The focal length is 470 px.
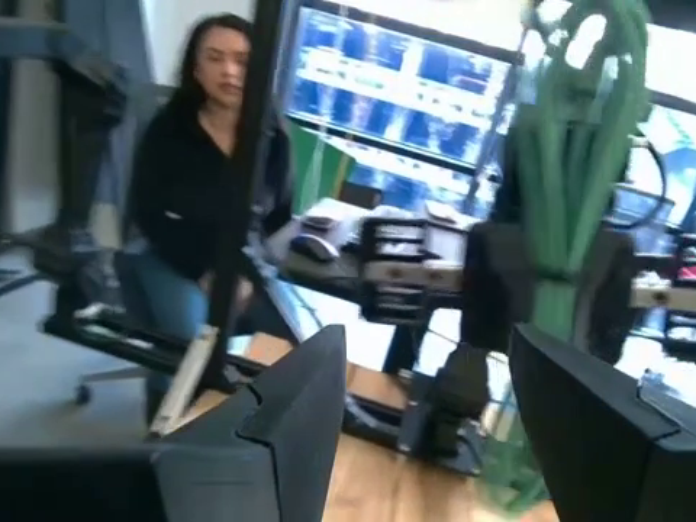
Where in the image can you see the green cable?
[577,131]

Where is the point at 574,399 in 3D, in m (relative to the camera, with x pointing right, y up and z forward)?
(0.037, -0.022, 0.073)

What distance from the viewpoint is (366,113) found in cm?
343.6

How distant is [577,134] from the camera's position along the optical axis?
204mm

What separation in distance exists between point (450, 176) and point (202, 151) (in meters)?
2.40

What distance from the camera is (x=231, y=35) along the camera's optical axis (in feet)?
4.00

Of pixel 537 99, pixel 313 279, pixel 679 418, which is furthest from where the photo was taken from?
pixel 313 279

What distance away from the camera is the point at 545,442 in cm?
8.4

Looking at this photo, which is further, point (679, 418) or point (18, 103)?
point (18, 103)

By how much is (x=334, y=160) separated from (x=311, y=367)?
3.17m

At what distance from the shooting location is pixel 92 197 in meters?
0.73

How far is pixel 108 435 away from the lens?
1.63 metres

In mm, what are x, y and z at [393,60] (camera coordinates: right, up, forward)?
(326, 1411, 3278)

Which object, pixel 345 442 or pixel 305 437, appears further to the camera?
pixel 345 442

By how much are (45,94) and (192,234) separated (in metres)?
1.63

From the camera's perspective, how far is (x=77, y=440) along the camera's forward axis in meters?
1.59

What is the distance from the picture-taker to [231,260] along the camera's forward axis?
65.3 cm

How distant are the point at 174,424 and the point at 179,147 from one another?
91.3 cm
